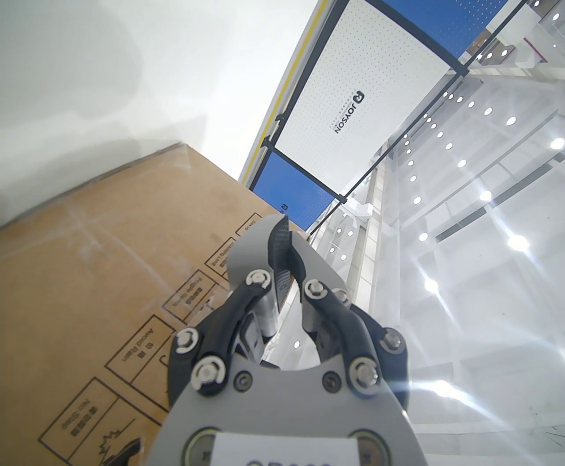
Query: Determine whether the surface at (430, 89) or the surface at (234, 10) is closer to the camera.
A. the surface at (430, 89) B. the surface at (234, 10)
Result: B
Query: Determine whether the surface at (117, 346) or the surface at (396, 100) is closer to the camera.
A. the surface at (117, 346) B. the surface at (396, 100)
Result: A
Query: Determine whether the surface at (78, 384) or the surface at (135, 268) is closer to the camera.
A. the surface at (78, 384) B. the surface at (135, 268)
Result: A
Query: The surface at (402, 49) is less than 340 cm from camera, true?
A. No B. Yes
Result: B
